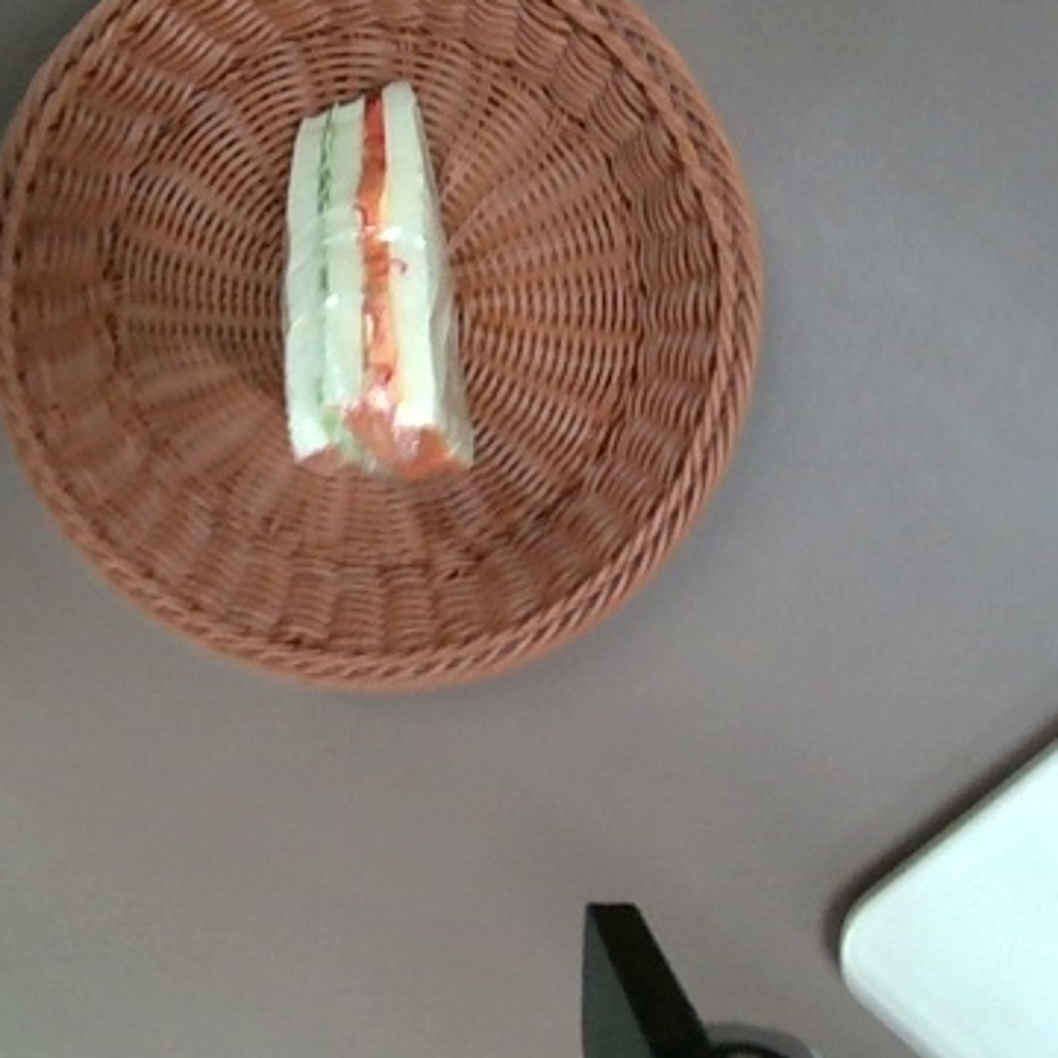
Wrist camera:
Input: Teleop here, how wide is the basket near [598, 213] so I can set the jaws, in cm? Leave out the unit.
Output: 28.9
